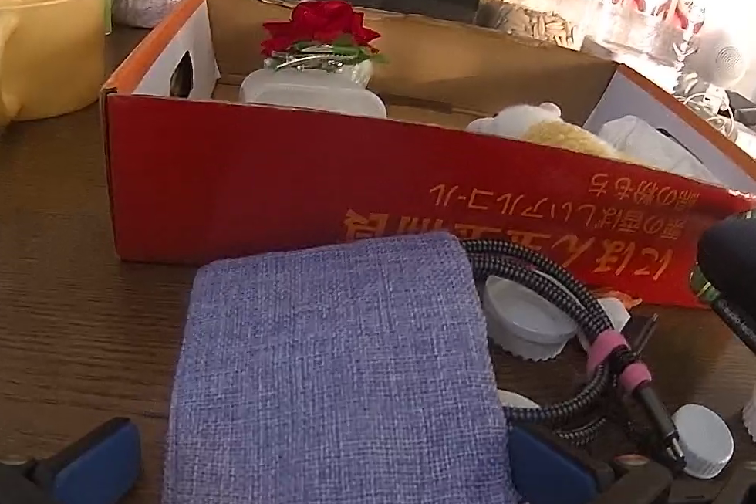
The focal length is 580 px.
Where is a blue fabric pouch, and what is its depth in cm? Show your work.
Position in the image: (335, 443)
Edge pixels: (166, 444), (502, 409)
Size in the image = √((502 − 166)² + (444 − 409)²) = 338 px
Physical size ≈ 9.5 cm
Distance from the camera = focal length × physical size ÷ size in the image = 580 × 9.5 ÷ 338 = 16.3 cm
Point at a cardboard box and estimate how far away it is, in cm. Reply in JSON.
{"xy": [206, 178], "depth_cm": 20.0}
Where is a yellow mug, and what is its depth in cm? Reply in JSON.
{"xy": [35, 59], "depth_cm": 29.9}
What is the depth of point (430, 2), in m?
0.509
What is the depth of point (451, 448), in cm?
14.5
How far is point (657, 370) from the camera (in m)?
0.216
